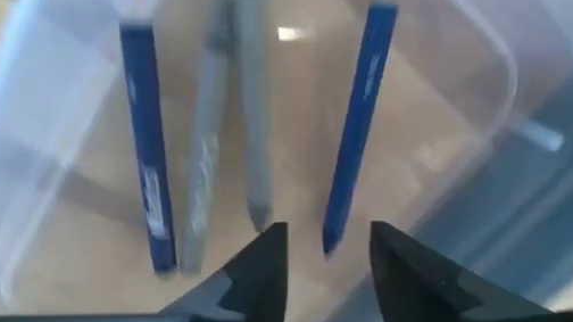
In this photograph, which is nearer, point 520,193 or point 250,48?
point 250,48

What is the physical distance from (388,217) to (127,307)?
0.108 metres

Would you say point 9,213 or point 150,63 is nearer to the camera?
point 150,63

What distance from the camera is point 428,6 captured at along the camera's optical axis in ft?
0.365

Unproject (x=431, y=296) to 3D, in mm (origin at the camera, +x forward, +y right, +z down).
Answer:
(65, 26, 25)

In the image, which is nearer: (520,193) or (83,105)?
(83,105)

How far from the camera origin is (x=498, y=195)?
0.147 metres

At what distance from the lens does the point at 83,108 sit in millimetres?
105

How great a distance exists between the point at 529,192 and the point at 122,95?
152 mm

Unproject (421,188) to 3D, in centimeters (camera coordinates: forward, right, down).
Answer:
(14.4, 5.3, 1.1)

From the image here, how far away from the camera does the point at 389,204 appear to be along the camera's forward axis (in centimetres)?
14.5

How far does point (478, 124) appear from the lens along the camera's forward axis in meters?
0.135

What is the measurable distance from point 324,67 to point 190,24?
0.133ft

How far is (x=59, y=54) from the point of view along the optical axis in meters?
0.098

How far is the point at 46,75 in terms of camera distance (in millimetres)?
99

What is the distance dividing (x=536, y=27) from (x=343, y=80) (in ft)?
0.226

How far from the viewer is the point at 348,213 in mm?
131
